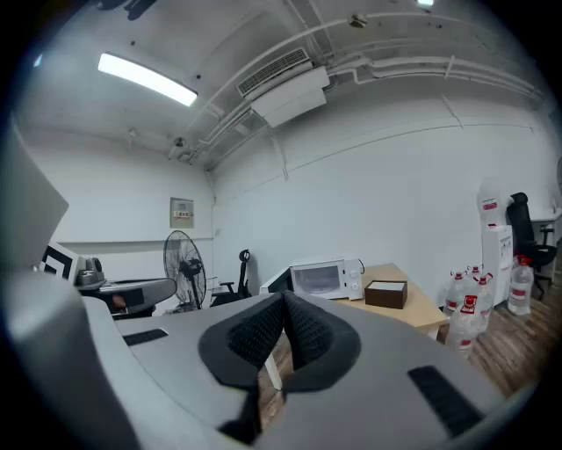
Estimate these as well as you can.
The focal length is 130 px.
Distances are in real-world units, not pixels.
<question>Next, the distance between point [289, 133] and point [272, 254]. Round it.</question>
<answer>206cm</answer>
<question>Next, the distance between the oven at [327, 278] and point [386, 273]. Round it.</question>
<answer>57cm</answer>
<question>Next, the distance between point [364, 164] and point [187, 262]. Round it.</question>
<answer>242cm</answer>
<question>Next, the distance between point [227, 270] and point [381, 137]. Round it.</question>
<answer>348cm</answer>
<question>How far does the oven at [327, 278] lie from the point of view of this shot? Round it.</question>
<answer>109cm</answer>
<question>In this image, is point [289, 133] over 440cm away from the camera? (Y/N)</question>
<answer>N</answer>
